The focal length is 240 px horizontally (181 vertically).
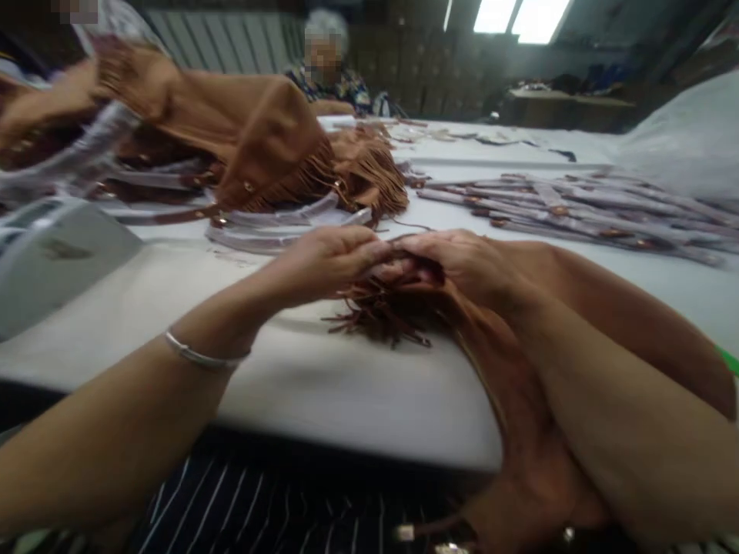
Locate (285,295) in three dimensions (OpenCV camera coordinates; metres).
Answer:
(-0.057, 0.017, 0.169)

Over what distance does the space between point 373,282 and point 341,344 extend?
0.10m

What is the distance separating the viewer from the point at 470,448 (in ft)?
0.66

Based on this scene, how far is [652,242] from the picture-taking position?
42.0 cm

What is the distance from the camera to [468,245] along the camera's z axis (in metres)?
0.18

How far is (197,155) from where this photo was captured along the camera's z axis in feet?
1.54

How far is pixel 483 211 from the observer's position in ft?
1.62

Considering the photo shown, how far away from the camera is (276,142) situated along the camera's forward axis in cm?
39.6

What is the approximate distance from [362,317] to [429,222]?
309 millimetres

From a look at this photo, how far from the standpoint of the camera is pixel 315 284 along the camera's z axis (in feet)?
0.57

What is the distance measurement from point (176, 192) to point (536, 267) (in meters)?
0.71

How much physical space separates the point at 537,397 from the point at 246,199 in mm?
510

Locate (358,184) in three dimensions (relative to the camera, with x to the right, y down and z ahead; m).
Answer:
(-0.021, -0.240, 0.481)

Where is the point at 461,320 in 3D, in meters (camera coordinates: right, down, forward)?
(0.101, 0.063, 0.263)

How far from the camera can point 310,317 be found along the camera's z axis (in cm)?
29.7

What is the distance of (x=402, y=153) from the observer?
84.5 cm
